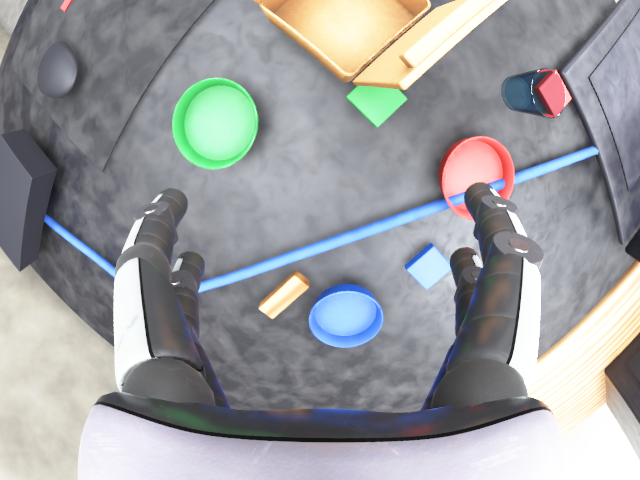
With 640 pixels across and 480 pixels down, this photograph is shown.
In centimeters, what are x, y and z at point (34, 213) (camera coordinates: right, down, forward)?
(-49.2, -4.6, 32.1)

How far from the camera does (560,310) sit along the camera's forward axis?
0.442 meters

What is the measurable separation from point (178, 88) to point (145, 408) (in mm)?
384

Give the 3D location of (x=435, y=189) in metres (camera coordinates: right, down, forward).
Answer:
(0.152, -0.066, 0.354)

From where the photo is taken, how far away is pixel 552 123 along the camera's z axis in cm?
30.2

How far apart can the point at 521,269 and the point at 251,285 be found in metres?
0.398

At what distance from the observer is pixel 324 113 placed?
1.051 feet

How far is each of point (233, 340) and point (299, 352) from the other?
11.9cm

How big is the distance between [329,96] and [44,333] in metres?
0.752

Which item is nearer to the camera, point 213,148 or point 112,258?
point 213,148

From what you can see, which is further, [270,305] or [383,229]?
[270,305]

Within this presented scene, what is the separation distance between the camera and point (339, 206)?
0.368 m

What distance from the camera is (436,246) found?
0.388m

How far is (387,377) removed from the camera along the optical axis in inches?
19.91

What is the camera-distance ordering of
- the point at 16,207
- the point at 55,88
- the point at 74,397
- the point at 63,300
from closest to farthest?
the point at 55,88 → the point at 16,207 → the point at 74,397 → the point at 63,300

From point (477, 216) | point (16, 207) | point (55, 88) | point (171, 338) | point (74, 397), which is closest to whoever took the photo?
point (171, 338)

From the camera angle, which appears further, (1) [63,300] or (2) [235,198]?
(1) [63,300]

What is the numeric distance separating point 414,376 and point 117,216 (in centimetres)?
60.9

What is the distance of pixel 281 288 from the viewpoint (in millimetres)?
402

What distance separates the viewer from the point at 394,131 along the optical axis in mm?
326

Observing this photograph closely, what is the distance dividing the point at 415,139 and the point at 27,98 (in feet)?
2.212

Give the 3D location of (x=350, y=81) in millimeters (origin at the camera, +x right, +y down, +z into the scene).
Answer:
(36, -187, 303)

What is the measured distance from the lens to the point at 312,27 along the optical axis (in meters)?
0.273
